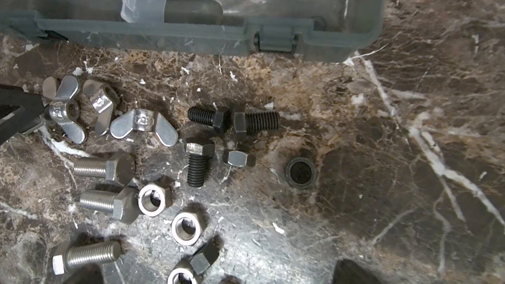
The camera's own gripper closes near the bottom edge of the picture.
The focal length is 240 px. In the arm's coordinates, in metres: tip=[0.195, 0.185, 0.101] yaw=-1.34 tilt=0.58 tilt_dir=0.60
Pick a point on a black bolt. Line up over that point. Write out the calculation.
Black bolt: pixel (199, 146)
Going straight down, the gripper lands at: (247, 216)
Gap right in the picture ~ -0.032 m
Gap up in the picture ~ 0.050 m
Picture right, in the arm's axes = (cos(yaw), sin(yaw)) = (cos(-1.34), sin(-1.34)) = (0.229, -0.973)
Picture up, in the arm's axes = (-sin(yaw), cos(yaw)) = (0.973, 0.229)
Move = gap right * picture right + gap up * picture up = -0.032 * (0.229, -0.973) + 0.050 * (0.973, 0.229) = (0.041, 0.043) m
Target = tip + move = (0.195, 0.185) + (0.041, 0.043) = (0.236, 0.228) m
Distance to move = sqrt(0.041**2 + 0.043**2) = 0.059 m
Lined up to begin with (within 0.02 m)? 0.059 >= 0.02, so no
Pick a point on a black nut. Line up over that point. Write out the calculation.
Black nut: pixel (206, 256)
Going straight down, the gripper lands at: (247, 216)
Gap right in the picture ~ -0.027 m
Gap up in the picture ~ -0.023 m
Picture right, in the arm's axes = (cos(yaw), sin(yaw)) = (cos(-1.34), sin(-1.34)) = (0.229, -0.973)
Picture up, in the arm's axes = (-sin(yaw), cos(yaw)) = (0.973, 0.229)
Move = gap right * picture right + gap up * picture up = -0.027 * (0.229, -0.973) + (-0.023) * (0.973, 0.229) = (-0.029, 0.021) m
Target = tip + move = (0.195, 0.185) + (-0.029, 0.021) = (0.166, 0.206) m
Distance to move = sqrt((-0.029)**2 + 0.021**2) = 0.036 m
Lined up to begin with (within 0.02 m)? 0.036 >= 0.02, so no
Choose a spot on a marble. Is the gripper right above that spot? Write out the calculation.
Marble: pixel (426, 127)
Going straight down, the gripper lands at: (247, 216)
Gap right in the picture ~ 0.121 m
Gap up in the picture ~ 0.062 m
Picture right, in the arm's axes = (cos(yaw), sin(yaw)) = (cos(-1.34), sin(-1.34)) = (0.229, -0.973)
Picture up, in the arm's axes = (-sin(yaw), cos(yaw)) = (0.973, 0.229)
Move = gap right * picture right + gap up * picture up = 0.121 * (0.229, -0.973) + 0.062 * (0.973, 0.229) = (0.088, -0.104) m
Target = tip + move = (0.195, 0.185) + (0.088, -0.104) = (0.283, 0.081) m
Distance to move = sqrt(0.088**2 + (-0.104)**2) = 0.136 m
Lined up (within 0.02 m)? 0.136 >= 0.02, so no
